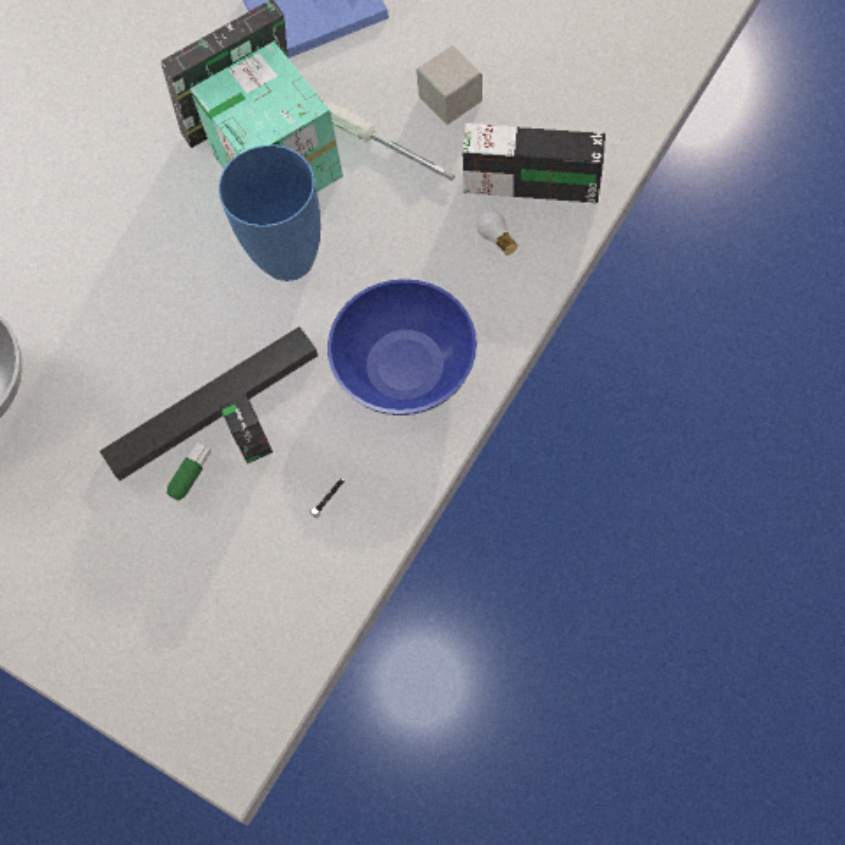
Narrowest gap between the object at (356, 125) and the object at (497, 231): 5 centimeters
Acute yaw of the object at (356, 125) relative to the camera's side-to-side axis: 34°
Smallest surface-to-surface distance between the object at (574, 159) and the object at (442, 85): 5 centimeters
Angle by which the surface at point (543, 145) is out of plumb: 90°
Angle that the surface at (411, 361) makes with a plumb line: 90°
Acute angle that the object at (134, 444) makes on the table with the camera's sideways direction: 35°
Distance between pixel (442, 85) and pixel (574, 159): 14 centimeters
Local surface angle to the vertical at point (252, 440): 0°
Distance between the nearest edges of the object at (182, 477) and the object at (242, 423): 2 centimeters
